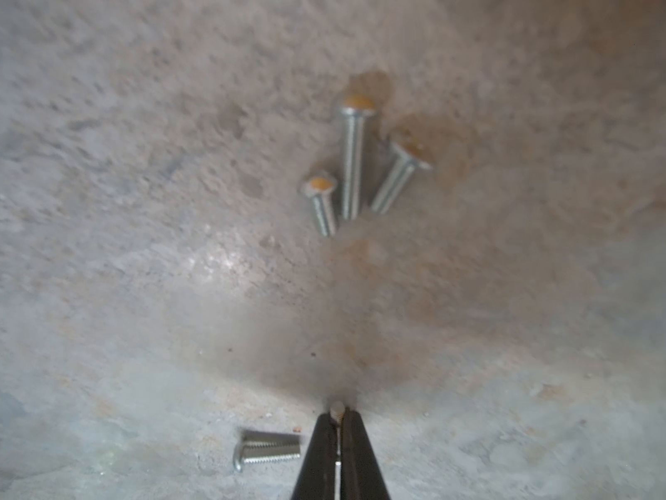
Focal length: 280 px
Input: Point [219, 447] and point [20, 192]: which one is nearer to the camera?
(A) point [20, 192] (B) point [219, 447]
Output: A
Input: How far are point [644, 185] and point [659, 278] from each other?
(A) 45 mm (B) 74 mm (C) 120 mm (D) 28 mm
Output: D
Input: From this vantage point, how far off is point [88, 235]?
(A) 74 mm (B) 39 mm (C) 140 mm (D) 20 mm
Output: A
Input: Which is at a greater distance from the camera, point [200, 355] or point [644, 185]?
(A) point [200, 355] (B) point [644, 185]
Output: A
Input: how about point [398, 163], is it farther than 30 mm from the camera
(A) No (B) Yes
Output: B
